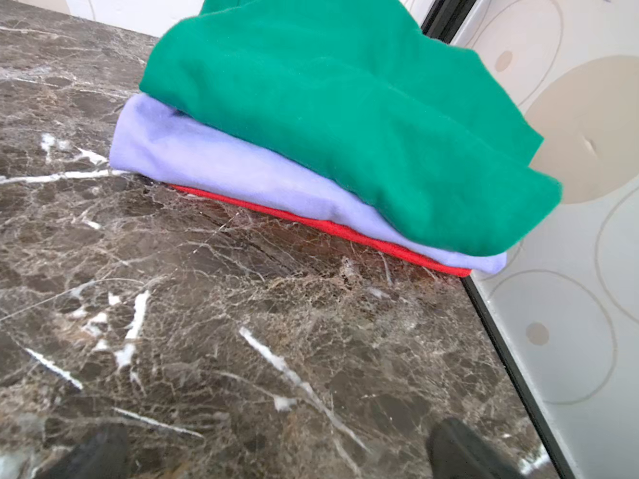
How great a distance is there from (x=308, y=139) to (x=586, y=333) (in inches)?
10.14

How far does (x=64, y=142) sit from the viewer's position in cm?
19.9

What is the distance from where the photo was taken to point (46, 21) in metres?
0.267

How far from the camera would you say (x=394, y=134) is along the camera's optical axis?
0.607 ft

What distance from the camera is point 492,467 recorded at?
77mm

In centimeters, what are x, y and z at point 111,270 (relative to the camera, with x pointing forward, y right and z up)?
(16.2, -11.4, -1.6)

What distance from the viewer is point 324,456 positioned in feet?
0.500

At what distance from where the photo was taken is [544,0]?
1.082 ft

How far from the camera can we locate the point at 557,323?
29.0 centimetres

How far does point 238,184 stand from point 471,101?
18.1cm

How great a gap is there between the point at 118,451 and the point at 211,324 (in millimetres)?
83

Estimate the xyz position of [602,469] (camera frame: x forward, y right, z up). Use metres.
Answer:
(0.254, 0.201, -0.155)

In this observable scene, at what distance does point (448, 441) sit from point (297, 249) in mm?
149

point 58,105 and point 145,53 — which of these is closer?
point 58,105

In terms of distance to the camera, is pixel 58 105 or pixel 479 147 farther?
pixel 58 105

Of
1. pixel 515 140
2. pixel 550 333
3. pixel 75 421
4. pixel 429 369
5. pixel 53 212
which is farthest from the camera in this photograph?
pixel 550 333

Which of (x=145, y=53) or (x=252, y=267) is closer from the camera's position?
(x=252, y=267)

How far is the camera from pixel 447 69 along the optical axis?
0.258 m

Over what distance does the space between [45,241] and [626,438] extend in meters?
0.389

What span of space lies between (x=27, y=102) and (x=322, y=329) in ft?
0.821

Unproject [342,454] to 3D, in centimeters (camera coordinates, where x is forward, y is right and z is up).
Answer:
(15.6, 1.0, -9.8)

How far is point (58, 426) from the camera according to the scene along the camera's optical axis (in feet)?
0.380

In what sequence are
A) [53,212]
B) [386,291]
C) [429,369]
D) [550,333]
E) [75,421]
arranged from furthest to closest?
[550,333] → [386,291] → [429,369] → [53,212] → [75,421]
